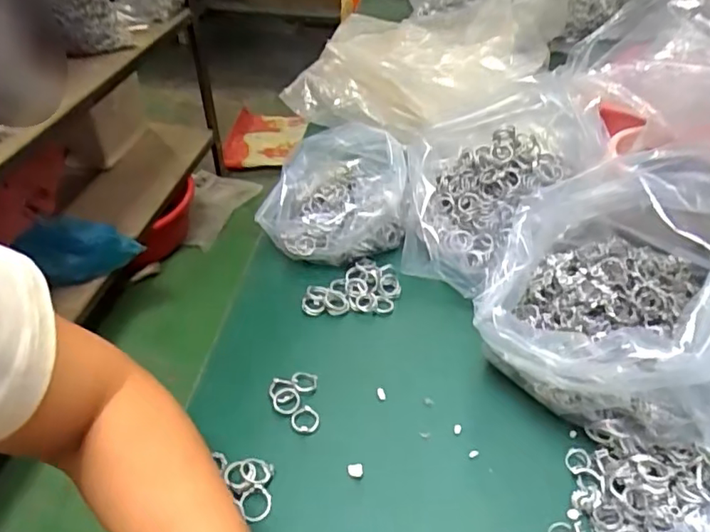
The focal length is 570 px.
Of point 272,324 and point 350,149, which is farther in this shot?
point 350,149

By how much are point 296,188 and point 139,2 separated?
1042 millimetres

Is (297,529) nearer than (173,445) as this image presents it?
No

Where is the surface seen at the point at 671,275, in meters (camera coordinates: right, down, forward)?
(0.247, 0.007, 0.444)

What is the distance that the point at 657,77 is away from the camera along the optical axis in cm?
64.0

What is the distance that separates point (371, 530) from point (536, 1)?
0.83m

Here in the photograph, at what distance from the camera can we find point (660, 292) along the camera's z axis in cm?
43.2

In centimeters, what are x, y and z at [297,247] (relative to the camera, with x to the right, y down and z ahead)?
(-5.7, -1.9, 56.3)

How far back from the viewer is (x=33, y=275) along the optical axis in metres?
0.29

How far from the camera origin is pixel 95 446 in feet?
1.00

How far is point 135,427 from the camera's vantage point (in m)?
0.31

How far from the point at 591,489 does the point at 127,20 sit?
1331 mm

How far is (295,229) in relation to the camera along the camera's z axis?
553 mm

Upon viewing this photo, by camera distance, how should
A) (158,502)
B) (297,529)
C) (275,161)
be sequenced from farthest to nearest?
1. (275,161)
2. (297,529)
3. (158,502)

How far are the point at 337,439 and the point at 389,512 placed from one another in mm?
67

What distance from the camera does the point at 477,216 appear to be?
1.803 ft

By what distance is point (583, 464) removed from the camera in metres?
0.41

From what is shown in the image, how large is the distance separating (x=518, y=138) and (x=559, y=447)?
0.30 m

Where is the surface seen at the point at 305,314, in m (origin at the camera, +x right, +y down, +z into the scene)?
(-0.046, 0.045, 0.525)

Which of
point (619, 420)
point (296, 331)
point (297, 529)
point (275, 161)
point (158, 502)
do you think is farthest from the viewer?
point (275, 161)

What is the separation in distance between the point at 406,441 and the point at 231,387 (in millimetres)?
143

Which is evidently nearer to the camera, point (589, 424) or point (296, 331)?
point (589, 424)

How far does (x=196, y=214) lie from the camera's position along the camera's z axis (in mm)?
1677
